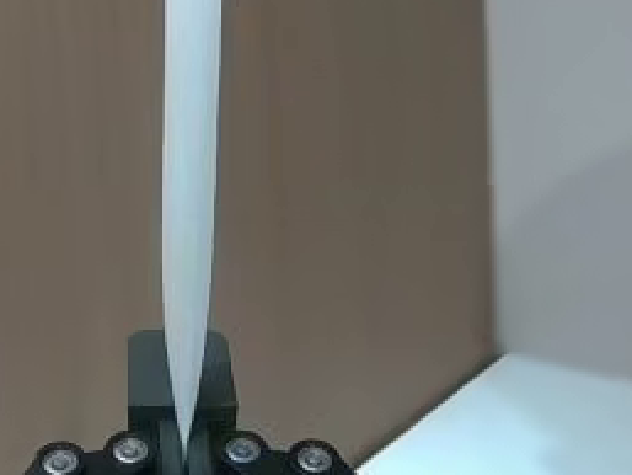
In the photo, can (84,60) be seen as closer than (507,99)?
Yes

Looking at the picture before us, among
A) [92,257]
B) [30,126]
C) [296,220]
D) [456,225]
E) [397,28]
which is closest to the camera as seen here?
[30,126]

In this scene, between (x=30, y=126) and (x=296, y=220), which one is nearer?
(x=30, y=126)

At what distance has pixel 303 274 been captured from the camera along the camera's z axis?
2.118ft

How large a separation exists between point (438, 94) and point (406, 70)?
0.171 feet

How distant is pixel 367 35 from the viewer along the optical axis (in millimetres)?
668

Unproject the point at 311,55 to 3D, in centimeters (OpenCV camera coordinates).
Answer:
(-0.4, -11.6, 61.8)

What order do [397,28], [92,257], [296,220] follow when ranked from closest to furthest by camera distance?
[92,257]
[296,220]
[397,28]

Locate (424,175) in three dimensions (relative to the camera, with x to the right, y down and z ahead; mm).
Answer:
(79, -48, 758)

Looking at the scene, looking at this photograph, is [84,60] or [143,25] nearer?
[84,60]

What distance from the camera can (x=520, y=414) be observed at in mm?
803

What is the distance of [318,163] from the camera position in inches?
25.26

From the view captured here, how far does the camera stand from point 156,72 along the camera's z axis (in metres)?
0.505

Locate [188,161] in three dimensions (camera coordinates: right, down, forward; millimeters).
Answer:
(-20, -12, 148)

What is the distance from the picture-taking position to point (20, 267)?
0.449 metres

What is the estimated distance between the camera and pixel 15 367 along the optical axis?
455 millimetres

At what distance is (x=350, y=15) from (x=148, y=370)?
0.513 metres

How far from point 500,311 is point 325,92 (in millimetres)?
335

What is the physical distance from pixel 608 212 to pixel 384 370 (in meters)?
0.221

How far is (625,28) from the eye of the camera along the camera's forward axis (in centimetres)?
75.7

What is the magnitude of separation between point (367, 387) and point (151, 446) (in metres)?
0.580

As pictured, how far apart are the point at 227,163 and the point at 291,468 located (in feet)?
1.359

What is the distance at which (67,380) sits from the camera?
48.5 centimetres
